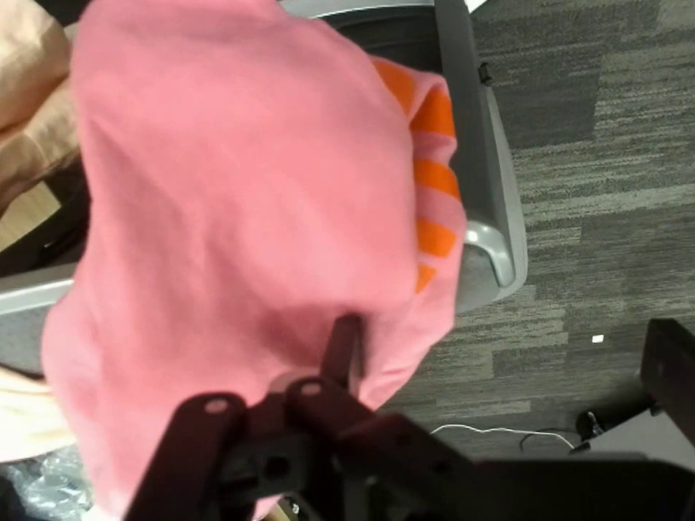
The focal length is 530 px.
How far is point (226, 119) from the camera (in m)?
0.148
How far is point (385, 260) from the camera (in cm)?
14.9
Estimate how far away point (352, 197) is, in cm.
14.8
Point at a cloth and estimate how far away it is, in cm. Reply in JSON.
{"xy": [277, 223], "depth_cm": 14.9}
